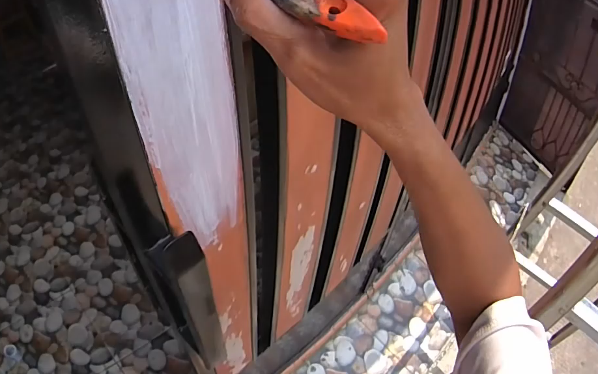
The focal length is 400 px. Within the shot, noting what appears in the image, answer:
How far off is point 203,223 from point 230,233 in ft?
0.199

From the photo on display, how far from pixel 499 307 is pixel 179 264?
0.864 ft

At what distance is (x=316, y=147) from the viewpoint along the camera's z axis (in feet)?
1.703

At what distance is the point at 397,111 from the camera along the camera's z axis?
0.195 metres

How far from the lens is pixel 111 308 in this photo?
1.435m

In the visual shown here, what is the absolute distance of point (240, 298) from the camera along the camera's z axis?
0.611 m

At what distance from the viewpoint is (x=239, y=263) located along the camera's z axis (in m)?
0.536

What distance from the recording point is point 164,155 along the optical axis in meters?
0.314

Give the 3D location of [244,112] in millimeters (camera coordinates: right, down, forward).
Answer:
(-50, -68, 363)

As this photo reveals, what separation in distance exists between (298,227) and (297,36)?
0.476 metres

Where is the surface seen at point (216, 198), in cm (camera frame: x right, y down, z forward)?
(-8.5, 1.2, 40.8)

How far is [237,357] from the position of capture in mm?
812

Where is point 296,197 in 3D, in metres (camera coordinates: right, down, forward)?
(-0.003, 0.015, 0.559)

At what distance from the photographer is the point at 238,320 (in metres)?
0.667

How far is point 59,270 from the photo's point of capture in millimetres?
1495
